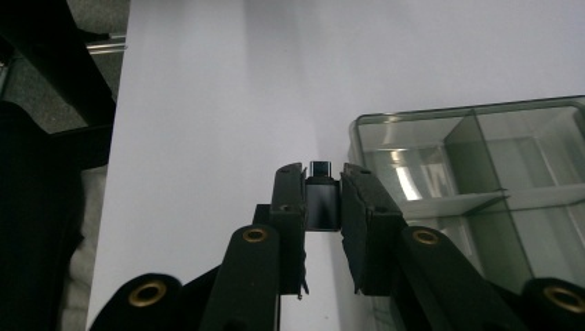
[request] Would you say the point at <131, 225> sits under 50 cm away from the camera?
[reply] Yes
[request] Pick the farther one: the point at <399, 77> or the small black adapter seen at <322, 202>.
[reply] The point at <399, 77>
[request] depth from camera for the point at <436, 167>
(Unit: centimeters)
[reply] 19.1 cm
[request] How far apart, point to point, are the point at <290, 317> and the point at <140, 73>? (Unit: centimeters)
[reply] 20.4 cm
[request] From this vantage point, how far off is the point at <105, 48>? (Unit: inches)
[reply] 43.9 in
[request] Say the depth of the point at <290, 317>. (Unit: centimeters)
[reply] 16.1 cm
